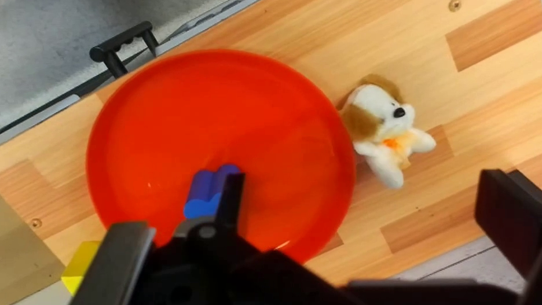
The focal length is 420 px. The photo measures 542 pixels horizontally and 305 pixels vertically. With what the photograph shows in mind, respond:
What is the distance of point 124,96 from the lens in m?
0.300

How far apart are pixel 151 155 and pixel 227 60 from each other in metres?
0.096

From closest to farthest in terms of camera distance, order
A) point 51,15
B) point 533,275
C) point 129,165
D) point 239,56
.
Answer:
point 533,275 < point 239,56 < point 129,165 < point 51,15

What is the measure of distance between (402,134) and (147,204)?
202mm

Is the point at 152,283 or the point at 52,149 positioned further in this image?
the point at 52,149

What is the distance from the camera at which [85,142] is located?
0.327 meters

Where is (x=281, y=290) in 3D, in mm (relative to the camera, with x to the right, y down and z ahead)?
(2, 28, 87)

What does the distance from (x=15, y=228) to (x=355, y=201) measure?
365mm

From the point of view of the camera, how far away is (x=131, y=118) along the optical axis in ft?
1.026

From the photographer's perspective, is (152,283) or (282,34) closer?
(152,283)

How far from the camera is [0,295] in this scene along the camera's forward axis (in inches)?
19.90

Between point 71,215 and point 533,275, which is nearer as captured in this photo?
point 533,275

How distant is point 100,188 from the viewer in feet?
1.066

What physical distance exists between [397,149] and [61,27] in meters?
0.786

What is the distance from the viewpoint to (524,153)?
0.319 meters

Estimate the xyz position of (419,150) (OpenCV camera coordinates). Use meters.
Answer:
(0.108, -0.001, 0.304)

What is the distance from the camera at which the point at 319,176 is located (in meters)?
0.323

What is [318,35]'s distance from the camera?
28.9 centimetres

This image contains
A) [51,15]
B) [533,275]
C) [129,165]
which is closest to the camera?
[533,275]

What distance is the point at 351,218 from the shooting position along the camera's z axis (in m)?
0.347

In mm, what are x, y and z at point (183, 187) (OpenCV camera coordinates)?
(-68, 27, 335)

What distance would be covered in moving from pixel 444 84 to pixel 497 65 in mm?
39

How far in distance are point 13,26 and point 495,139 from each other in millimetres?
891
